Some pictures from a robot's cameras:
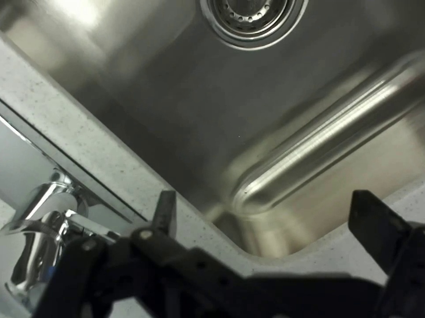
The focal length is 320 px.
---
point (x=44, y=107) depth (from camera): 229 mm.
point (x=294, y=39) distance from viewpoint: 375 mm.
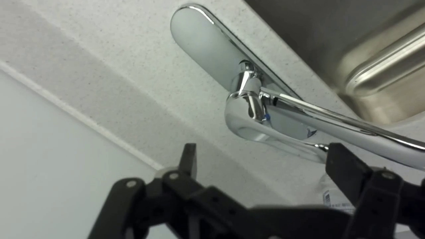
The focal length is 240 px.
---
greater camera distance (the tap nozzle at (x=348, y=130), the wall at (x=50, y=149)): The wall.
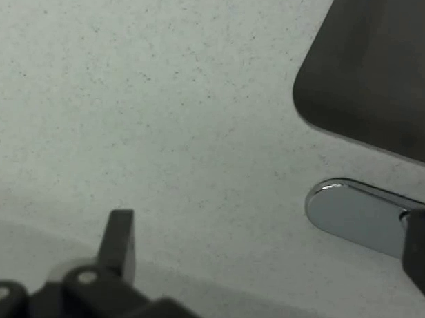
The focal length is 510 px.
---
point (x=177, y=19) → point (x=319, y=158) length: 180 mm.
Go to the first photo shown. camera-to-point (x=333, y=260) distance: 313 mm.
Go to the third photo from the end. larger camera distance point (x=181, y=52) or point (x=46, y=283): Point (x=181, y=52).
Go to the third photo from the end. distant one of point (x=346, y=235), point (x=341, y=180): Point (x=341, y=180).
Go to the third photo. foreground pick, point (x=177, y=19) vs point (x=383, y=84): Point (x=177, y=19).
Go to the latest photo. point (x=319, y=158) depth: 471 mm.
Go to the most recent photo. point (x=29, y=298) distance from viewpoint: 110 mm.
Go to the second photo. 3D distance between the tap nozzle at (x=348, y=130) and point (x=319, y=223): 165 mm.
